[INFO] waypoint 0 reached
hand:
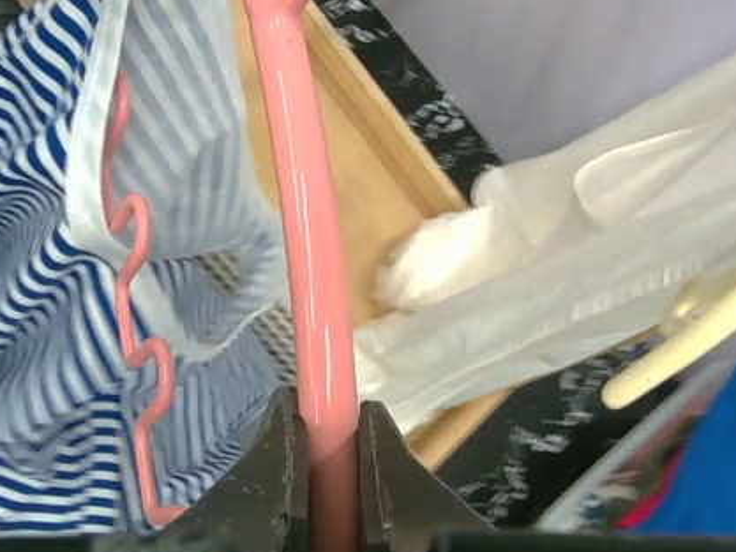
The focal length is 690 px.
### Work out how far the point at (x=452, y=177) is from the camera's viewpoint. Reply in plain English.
The point at (x=452, y=177) sits 78.0 cm from the camera.

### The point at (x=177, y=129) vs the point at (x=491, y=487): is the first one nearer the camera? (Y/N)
Y

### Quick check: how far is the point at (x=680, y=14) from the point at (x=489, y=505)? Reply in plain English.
The 3D distance between the point at (x=680, y=14) and the point at (x=489, y=505) comes to 47.1 cm.

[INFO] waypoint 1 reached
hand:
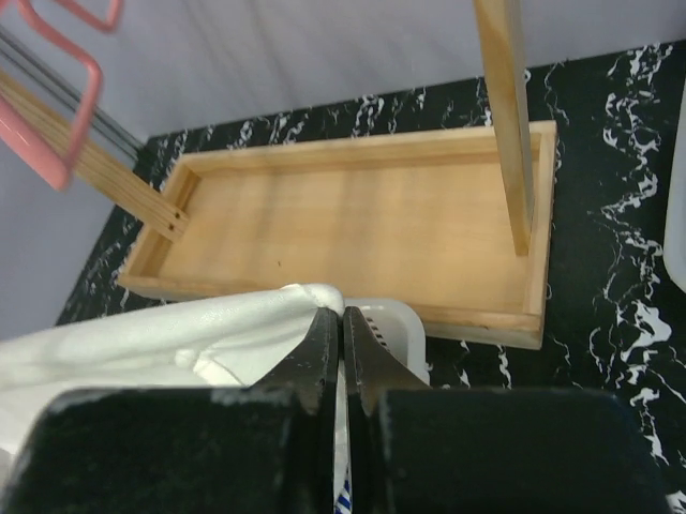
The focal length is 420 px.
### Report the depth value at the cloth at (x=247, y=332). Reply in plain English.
The cloth at (x=247, y=332) lies at roughly 16.2 cm from the camera.

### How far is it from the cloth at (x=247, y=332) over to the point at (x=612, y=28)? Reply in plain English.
Measured in 3D, the distance from the cloth at (x=247, y=332) to the point at (x=612, y=28) is 56.9 cm.

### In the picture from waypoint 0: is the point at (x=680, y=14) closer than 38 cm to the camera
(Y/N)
N

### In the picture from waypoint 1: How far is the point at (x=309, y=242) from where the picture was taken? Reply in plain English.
Judging by eye, the point at (x=309, y=242) is 56.0 cm from the camera.

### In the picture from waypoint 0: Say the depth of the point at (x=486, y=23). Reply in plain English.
From the lens, the point at (x=486, y=23) is about 74.6 cm away.

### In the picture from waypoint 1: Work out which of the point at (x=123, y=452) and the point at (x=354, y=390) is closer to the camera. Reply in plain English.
Of the point at (x=123, y=452) and the point at (x=354, y=390), the lower depth value goes to the point at (x=123, y=452).

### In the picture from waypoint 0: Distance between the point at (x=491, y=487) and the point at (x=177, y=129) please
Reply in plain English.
The distance from the point at (x=491, y=487) to the point at (x=177, y=129) is 51.4 cm.

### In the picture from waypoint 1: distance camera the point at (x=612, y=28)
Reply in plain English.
The point at (x=612, y=28) appears at a camera distance of 49.0 cm.

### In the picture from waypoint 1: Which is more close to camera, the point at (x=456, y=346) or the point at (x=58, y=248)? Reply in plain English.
Between the point at (x=456, y=346) and the point at (x=58, y=248), the lens is nearest to the point at (x=456, y=346).

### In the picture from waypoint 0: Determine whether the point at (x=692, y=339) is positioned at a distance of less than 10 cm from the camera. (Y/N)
N

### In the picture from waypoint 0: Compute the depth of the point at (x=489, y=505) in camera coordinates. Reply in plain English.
The point at (x=489, y=505) is at a depth of 64.8 cm.

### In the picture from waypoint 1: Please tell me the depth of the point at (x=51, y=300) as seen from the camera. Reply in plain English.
The distance from the camera to the point at (x=51, y=300) is 76.3 cm.

